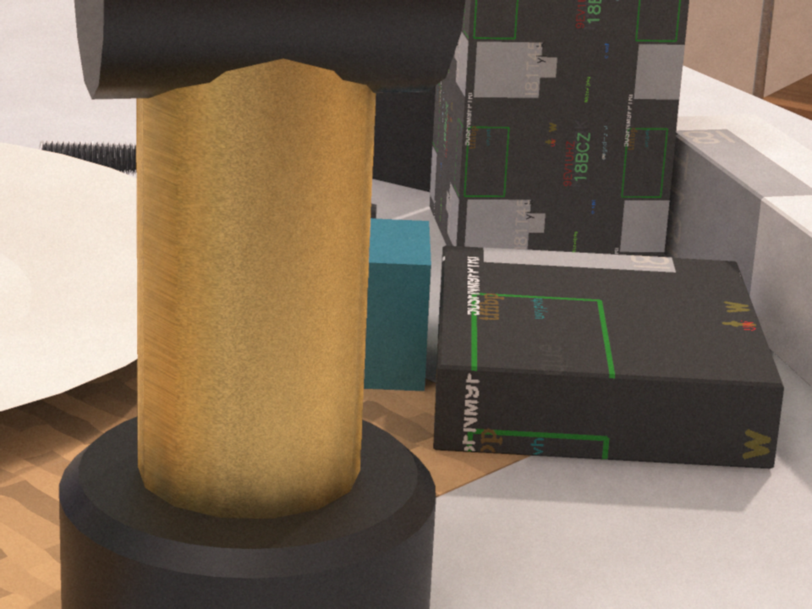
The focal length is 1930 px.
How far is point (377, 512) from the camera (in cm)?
38.1
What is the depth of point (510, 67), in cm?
59.7
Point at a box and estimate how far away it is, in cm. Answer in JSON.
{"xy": [602, 359], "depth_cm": 48.9}
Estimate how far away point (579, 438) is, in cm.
48.7
